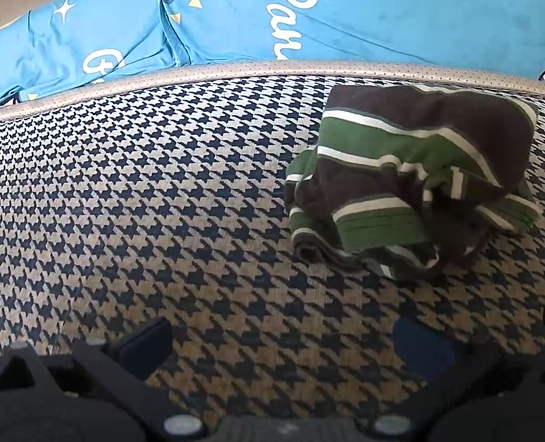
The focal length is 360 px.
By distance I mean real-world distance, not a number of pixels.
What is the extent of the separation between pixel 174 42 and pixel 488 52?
1.475 feet

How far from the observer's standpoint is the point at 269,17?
0.427m

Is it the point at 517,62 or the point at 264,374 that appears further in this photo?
the point at 517,62

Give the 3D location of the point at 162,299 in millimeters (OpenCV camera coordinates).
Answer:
(-78, 54, 238)

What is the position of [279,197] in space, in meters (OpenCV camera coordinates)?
(0.006, -0.020, 0.297)

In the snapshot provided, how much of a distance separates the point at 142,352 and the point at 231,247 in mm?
155

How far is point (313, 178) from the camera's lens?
0.258 m

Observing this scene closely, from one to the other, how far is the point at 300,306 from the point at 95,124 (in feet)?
1.200

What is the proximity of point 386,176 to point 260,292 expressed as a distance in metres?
0.112

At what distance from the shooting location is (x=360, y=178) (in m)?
0.213

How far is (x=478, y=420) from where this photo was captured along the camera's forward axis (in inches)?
2.07

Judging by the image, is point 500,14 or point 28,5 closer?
point 500,14

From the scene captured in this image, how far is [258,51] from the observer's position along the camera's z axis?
45.5 cm

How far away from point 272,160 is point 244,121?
74mm

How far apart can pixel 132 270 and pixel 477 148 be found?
0.254 meters

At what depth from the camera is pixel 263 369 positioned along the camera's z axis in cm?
19.6

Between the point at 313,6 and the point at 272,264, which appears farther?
the point at 313,6

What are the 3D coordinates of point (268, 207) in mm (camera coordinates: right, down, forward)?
(-4, -11, 292)

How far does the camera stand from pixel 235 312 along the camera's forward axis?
22.7 centimetres

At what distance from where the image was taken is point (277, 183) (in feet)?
1.010

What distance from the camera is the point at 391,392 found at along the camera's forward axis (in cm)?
17.6

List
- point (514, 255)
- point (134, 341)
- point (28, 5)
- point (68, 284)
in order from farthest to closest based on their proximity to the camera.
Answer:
1. point (28, 5)
2. point (68, 284)
3. point (514, 255)
4. point (134, 341)

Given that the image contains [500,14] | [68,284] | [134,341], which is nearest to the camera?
[134,341]
